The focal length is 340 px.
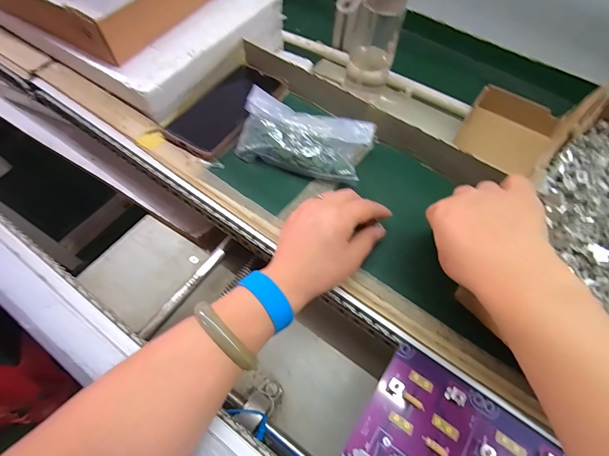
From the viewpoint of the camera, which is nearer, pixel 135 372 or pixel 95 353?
pixel 135 372

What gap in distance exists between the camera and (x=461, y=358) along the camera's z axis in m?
0.307

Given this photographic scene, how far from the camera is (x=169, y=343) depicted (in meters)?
0.256

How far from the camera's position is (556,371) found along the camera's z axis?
194mm

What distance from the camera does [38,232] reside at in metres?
1.028

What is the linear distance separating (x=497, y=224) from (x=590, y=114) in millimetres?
162

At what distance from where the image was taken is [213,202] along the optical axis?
0.382m

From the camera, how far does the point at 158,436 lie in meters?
0.233

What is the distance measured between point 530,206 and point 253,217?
248mm

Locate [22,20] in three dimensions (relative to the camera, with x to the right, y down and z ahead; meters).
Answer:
(-0.506, -0.371, 0.609)

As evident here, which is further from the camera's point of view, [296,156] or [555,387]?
[296,156]

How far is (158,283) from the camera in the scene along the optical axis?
456 mm

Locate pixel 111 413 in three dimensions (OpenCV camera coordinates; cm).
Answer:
(-12.7, 12.3, 22.4)

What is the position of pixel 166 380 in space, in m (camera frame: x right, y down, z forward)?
(-0.098, 0.109, 0.242)

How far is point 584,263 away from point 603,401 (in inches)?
7.25

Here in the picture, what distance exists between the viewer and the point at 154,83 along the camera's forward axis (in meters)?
0.416

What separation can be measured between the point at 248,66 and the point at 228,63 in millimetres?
32

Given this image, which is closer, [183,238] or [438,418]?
[438,418]

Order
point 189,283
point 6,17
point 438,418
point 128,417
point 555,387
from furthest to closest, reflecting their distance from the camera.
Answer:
1. point 6,17
2. point 189,283
3. point 438,418
4. point 128,417
5. point 555,387

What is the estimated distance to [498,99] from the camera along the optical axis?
0.545 m

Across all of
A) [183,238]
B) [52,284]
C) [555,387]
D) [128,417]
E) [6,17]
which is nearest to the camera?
[555,387]

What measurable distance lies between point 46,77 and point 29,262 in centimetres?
27.8

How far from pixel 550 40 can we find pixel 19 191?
2.152 meters
